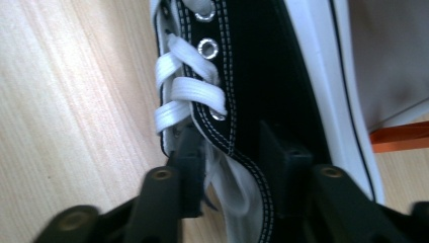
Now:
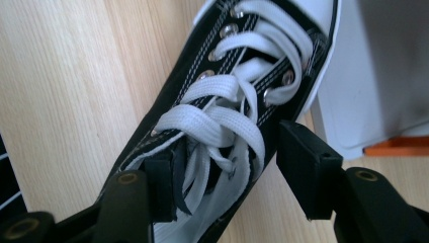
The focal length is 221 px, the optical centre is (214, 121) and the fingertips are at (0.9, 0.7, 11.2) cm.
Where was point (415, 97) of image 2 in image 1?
[392, 81]
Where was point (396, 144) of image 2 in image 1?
[378, 137]
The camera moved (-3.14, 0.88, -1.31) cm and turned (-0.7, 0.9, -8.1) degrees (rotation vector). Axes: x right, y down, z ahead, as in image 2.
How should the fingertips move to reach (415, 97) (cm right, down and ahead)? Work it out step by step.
Same point in image 1: (392, 81)
Lens distortion: small
Without the rotation = (392, 81) rotated by (0.7, -0.9, 8.1) degrees = (391, 104)
Shift in x = 391 - 415 = -24 px
Pixels from centre = 391 - 214 = 177 px
Depth = (focal length * move right - pixels from centre * move ahead) / shift = (221 * (-3.14) - 177 * (-1.31)) / (-24) = (-693.94 - (-231.87)) / (-24) = -462.07 / (-24) = 19.3 cm
Right of the camera: about 17.8 cm
Down from the camera: about -2.1 cm
Offset = (right, down, depth) - fingertips = (17.8, -2.1, 19.3) - (0.9, 0.7, 11.2) = (16.9, -2.8, 8.1) cm
Between the fingers? no
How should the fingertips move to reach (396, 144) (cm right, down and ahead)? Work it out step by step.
Same point in image 1: (378, 137)
Lens distortion: small
Without the rotation = (378, 137) rotated by (0.7, -0.9, 8.1) degrees = (369, 157)
Shift in x = 369 - 396 = -27 px
Pixels from centre = 369 - 214 = 155 px
Depth = (focal length * move right - pixels from centre * move ahead) / shift = (221 * (-3.14) - 155 * (-1.31)) / (-27) = (-693.94 - (-203.05)) / (-27) = -490.89 / (-27) = 18.2 cm
Right of the camera: about 15.2 cm
Down from the camera: about 1.9 cm
Offset = (right, down, depth) - fingertips = (15.2, 1.9, 18.2) - (0.9, 0.7, 11.2) = (14.3, 1.2, 7.0) cm
Between the fingers? no
